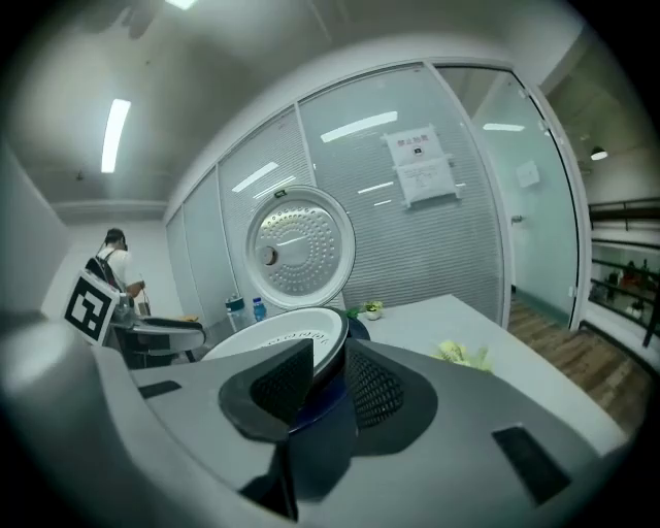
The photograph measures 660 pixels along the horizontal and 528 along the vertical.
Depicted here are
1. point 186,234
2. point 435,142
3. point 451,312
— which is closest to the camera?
point 451,312

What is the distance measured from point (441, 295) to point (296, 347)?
41.26 inches

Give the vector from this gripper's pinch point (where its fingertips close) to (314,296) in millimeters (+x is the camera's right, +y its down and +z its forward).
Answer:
(-23, 17, 216)

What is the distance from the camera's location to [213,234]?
5.047 feet

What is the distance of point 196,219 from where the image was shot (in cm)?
167.7

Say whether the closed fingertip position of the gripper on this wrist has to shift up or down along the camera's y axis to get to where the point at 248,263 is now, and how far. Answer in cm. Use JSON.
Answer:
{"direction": "up", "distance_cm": 5.2}

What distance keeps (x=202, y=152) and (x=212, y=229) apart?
3.871 feet

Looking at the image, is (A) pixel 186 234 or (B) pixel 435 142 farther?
(A) pixel 186 234

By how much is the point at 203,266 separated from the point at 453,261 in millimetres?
2547

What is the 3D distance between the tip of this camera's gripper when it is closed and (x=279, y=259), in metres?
0.265

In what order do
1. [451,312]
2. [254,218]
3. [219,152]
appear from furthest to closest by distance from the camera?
1. [219,152]
2. [451,312]
3. [254,218]

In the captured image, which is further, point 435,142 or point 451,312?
point 435,142

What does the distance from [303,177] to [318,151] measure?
22.3 centimetres

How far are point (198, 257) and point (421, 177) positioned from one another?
253.0 cm

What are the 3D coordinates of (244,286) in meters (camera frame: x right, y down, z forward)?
(-0.829, 0.229, 1.440)

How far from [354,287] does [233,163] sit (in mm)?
1685

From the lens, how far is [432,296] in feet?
2.803

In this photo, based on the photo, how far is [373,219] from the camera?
922 millimetres

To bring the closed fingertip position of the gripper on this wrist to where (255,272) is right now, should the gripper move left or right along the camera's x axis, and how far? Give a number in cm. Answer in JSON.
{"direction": "left", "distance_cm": 16.9}

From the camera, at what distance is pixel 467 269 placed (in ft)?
2.481

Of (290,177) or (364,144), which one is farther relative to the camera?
(290,177)

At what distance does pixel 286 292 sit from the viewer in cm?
34.6

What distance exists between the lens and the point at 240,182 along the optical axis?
4.227 ft

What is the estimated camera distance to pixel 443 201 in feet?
2.472

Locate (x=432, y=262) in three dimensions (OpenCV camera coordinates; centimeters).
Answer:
(62.7, -0.5, 83.2)

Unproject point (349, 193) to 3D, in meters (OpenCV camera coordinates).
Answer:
(0.136, -0.452, 0.951)

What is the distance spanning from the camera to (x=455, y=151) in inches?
25.92
